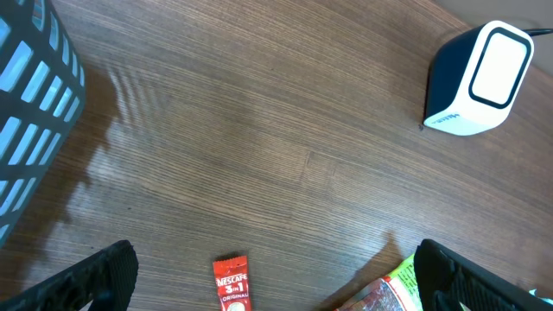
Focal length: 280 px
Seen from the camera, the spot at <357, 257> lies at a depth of 0.336 meters.
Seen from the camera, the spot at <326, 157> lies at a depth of 0.337 meters.
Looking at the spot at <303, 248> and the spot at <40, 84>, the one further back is the spot at <303, 248>.
